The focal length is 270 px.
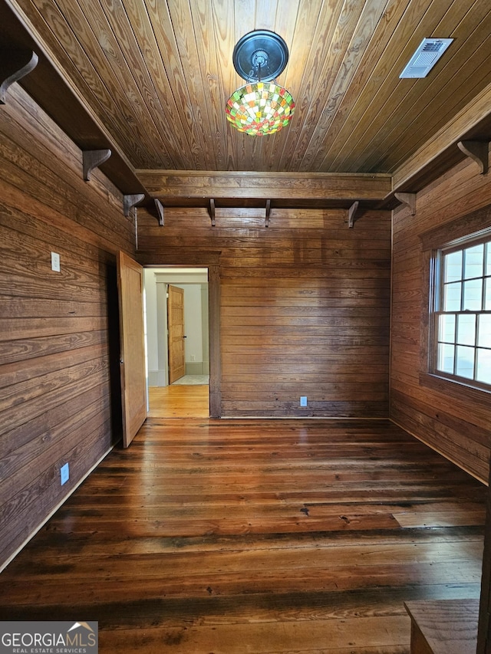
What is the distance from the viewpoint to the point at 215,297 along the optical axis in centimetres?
328

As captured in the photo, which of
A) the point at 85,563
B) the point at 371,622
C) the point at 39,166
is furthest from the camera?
the point at 39,166

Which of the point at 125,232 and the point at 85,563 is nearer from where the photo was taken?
the point at 85,563

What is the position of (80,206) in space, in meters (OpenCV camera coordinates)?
(-1.29, -0.94, 2.12)

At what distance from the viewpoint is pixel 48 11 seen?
1.39 m

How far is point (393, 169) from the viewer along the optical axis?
299 cm

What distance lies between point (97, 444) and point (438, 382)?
3147 mm

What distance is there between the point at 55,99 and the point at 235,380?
2.85 metres

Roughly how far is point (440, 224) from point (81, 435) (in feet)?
11.8

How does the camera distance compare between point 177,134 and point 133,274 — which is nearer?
point 177,134

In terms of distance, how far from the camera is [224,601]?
48.3 inches

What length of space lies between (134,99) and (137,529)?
288 cm

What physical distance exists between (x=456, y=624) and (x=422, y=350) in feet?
7.82

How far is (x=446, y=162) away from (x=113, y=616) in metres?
3.65

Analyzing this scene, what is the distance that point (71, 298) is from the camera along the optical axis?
2.01 metres

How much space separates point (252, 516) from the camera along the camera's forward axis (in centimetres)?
173

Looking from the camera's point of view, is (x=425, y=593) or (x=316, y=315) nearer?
(x=425, y=593)

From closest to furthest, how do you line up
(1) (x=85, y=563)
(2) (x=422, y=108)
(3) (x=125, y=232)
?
(1) (x=85, y=563), (2) (x=422, y=108), (3) (x=125, y=232)

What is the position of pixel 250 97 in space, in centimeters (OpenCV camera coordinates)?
(3, -142, 168)

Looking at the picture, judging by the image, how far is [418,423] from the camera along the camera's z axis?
9.24ft

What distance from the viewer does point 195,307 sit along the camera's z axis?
596 centimetres

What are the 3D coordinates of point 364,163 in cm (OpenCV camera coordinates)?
(125, -172, 285)

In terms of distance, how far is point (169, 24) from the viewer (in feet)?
4.76
